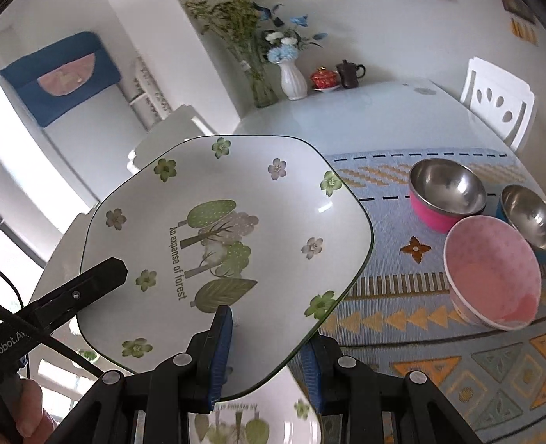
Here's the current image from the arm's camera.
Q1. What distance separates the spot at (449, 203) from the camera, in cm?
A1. 27.5 centimetres from the camera.

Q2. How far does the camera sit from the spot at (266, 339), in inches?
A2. It's roughly 4.1 inches from the lens.

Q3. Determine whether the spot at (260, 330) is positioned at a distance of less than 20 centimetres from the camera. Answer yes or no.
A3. Yes.

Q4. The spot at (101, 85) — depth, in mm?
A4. 741 millimetres.

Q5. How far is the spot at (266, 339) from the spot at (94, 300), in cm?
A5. Somewhere around 10.5 centimetres.

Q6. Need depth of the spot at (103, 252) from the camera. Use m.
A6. Roughly 0.144 metres.

